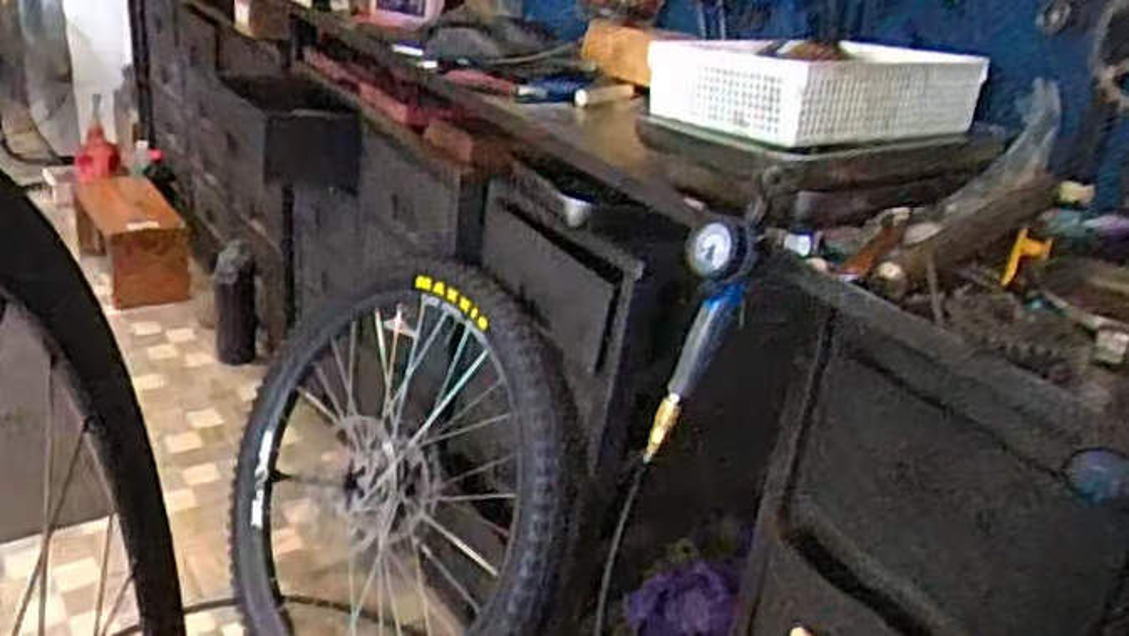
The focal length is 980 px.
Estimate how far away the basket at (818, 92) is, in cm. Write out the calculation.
Endpoints: (649, 90), (978, 99)
Physical size ≈ 38.3 cm
Apparent size = √((978 − 649)² + (99 − 90)²) = 329 px
Distance = focal length × physical size ÷ apparent size = 980 × 38.3 ÷ 329 = 114.1 cm
